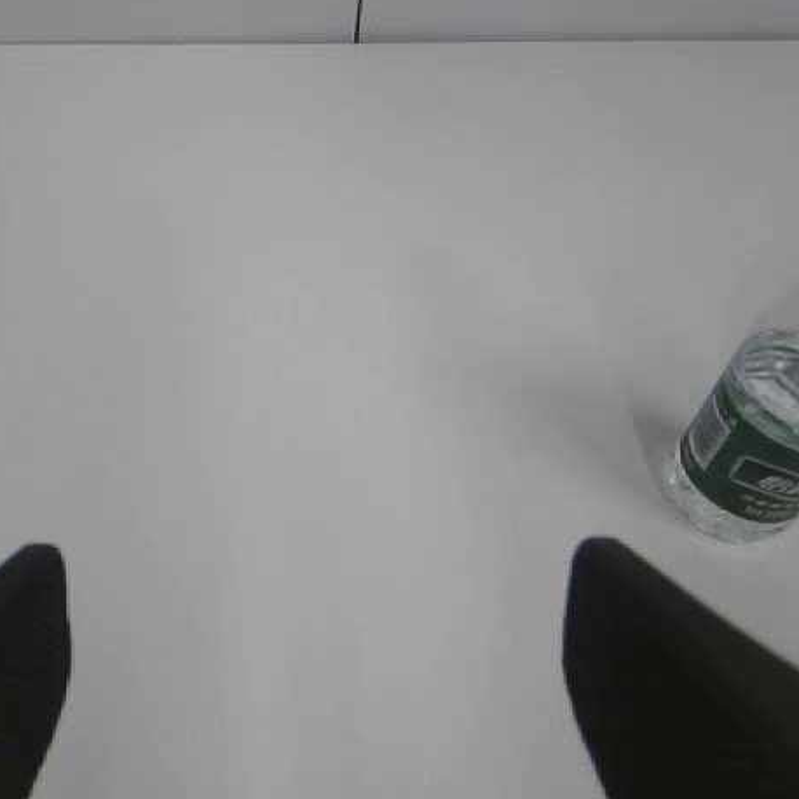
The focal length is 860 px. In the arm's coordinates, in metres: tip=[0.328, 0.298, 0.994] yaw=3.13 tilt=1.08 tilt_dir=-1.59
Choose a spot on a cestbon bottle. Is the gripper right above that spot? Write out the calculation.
Cestbon bottle: at (770, 442)
Where the gripper would land: below the picture
Error right in the picture: about 0.190 m
Error up in the picture: about 0.152 m
Picture right, in the arm's axes = (cos(yaw), sin(yaw)) = (cos(3.13), sin(3.13)) = (-1.000, 0.012)
Picture up, in the arm's axes = (-sin(yaw), cos(yaw)) = (-0.012, -1.000)
Move = error right * picture right + error up * picture up = 0.190 * (-1.000, 0.012) + 0.152 * (-0.012, -1.000) = (-0.192, -0.150) m
Target = tip + move = (0.328, 0.298) + (-0.192, -0.150) = (0.136, 0.148) m
Distance to move = sqrt((-0.192)^2 + (-0.150)^2) = 0.244 m
Lined up (within 0.02 m)? 0.244 >= 0.02, so no
